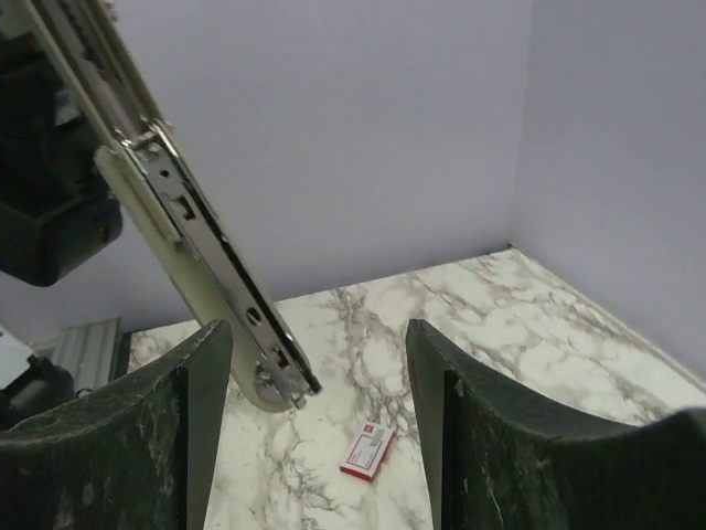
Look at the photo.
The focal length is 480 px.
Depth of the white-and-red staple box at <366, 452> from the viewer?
535 millimeters.

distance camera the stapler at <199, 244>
185 millimeters.

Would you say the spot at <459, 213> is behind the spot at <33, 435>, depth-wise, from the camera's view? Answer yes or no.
Yes.

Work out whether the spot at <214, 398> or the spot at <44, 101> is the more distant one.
The spot at <44, 101>.

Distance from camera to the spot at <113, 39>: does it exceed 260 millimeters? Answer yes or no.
No.

